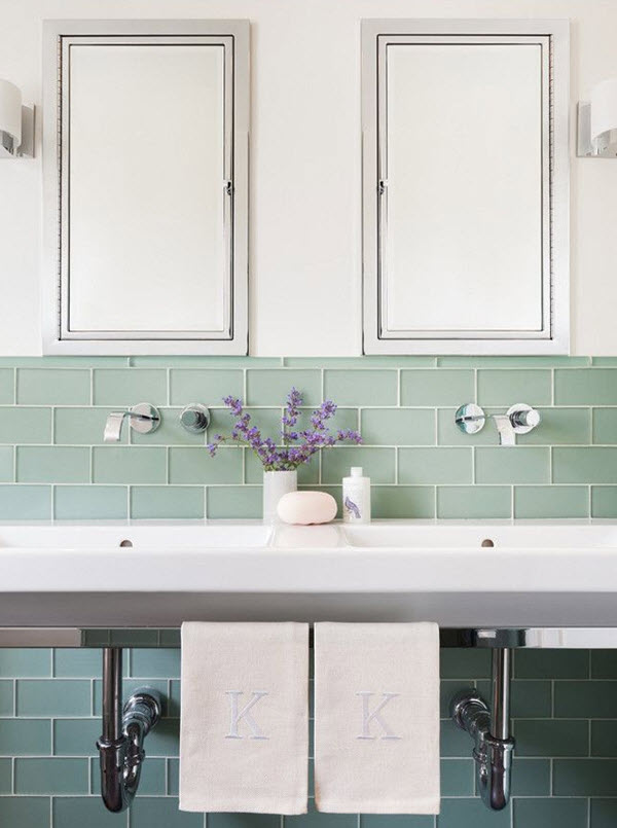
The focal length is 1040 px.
Who's closer to the camera, the white hand towel at [244, 717] or the rectangular mirror at [465, 184]?
the white hand towel

what depth is the chrome pipe at [123, 733] at
Give it in m.
about 1.98 m

How far is the green glass tile at [512, 362] from me, looking through this camera in m?
about 2.17 m

Estimate the distance from the camera to the white vase at [277, 491]. Give it in m.
about 2.07 m

